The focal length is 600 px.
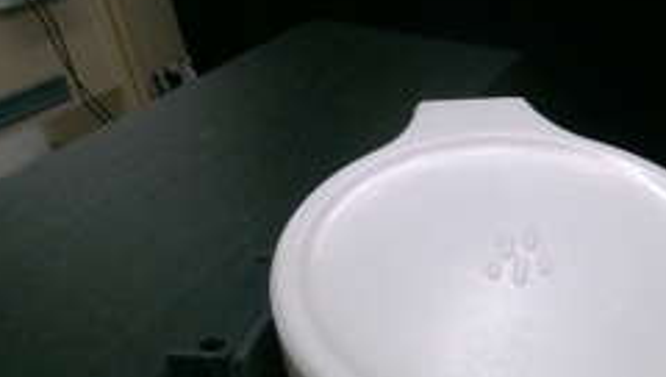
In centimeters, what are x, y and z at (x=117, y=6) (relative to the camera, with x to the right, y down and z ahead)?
(-54.5, -46.7, 171.8)

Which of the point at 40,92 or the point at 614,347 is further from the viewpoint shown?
the point at 40,92

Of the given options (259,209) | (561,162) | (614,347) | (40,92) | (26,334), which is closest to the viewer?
(614,347)

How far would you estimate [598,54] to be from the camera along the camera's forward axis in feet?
3.815

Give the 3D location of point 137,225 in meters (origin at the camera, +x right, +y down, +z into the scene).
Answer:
(-0.097, 0.020, 0.325)

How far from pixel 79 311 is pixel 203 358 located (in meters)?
0.226

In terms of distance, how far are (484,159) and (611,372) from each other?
1.52 inches

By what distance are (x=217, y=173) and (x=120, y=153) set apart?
0.070 m

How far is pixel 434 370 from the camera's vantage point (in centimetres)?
6.2

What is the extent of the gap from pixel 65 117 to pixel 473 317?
179.4cm

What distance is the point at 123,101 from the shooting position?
1822mm

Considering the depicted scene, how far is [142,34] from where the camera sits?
180.0cm

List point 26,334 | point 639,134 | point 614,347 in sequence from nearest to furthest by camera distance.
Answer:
point 614,347 → point 26,334 → point 639,134

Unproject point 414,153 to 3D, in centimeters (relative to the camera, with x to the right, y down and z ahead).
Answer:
(1.3, -0.5, 9.1)

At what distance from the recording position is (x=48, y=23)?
5.208 ft

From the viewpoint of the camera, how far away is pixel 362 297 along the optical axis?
7.1 cm

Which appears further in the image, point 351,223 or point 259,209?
point 259,209

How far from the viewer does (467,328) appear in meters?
0.066

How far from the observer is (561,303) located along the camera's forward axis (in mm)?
67

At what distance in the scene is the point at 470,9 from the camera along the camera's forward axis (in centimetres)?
129.1

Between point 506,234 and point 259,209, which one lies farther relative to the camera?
point 259,209

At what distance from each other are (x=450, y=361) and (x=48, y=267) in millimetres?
281

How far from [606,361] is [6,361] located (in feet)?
0.837
